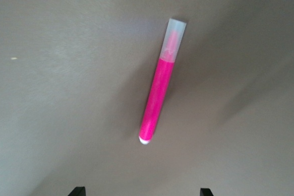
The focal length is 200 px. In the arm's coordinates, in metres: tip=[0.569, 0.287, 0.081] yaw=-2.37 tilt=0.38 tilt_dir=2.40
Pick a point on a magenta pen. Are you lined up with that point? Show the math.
Magenta pen: pixel (157, 101)
Where the gripper would land: (145, 141)
Error right in the image ≈ 0.013 m
Error up in the image ≈ 0.051 m
Image right, in the arm's axes = (cos(yaw), sin(yaw)) = (cos(-2.37), sin(-2.37)) = (-0.717, -0.697)
Image up, in the arm's axes = (-sin(yaw), cos(yaw)) = (0.697, -0.717)
Move = error right × image right + error up × image up = 0.013 × (-0.717, -0.697) + 0.051 × (0.697, -0.717) = (0.026, -0.046) m
Target = tip + move = (0.569, 0.287) + (0.026, -0.046) = (0.595, 0.241) m
Distance to move = √(0.026² + (-0.046)²) = 0.053 m
Lined up (within 0.02 m)? 0.053 ≥ 0.02, so no
